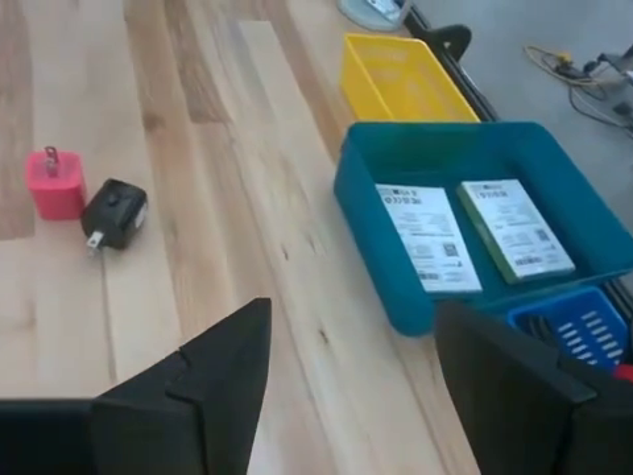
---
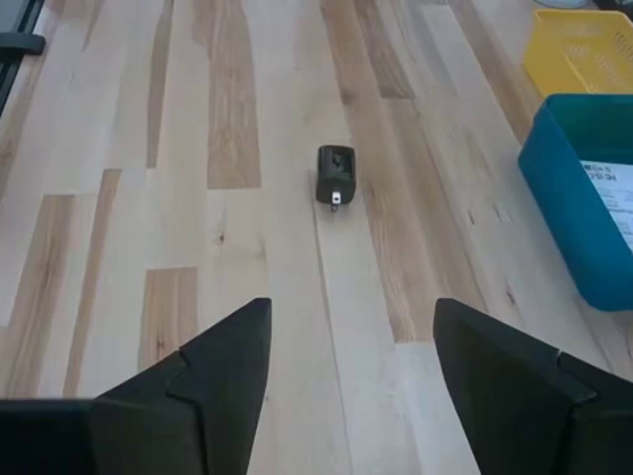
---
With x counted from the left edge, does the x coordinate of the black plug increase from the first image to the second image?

yes

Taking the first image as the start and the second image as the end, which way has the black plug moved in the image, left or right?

right

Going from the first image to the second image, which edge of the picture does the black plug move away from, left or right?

left

